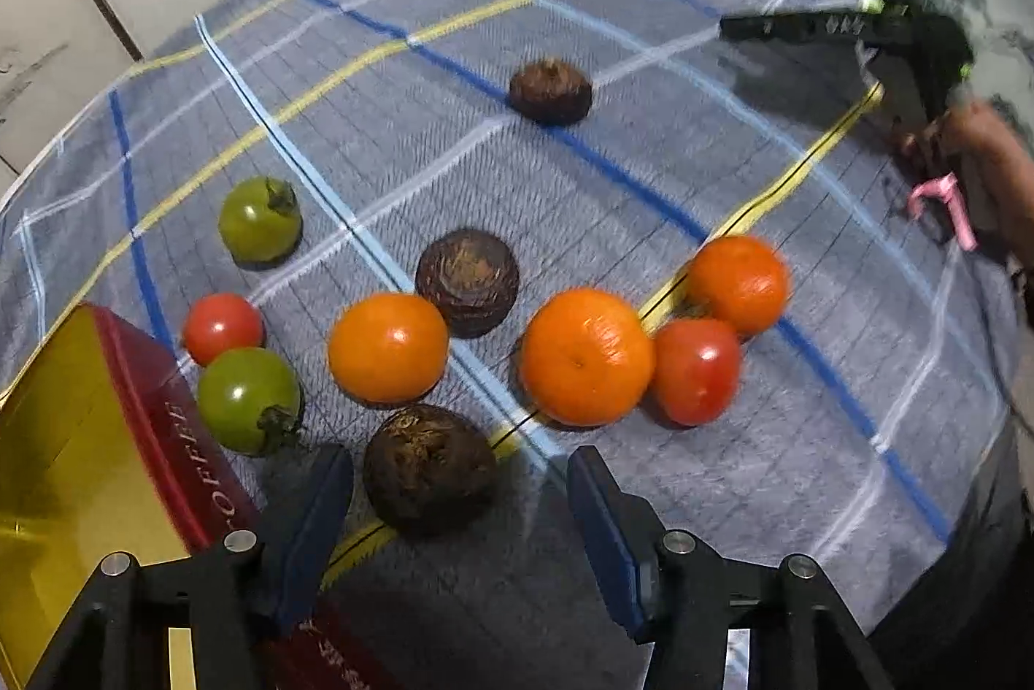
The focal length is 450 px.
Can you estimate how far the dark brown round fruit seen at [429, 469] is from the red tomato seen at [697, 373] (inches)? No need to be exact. 3 in
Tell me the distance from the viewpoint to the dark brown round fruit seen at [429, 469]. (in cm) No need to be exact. 12 cm
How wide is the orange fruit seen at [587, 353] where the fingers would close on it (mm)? 37 mm
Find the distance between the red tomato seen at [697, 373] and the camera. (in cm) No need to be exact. 11 cm
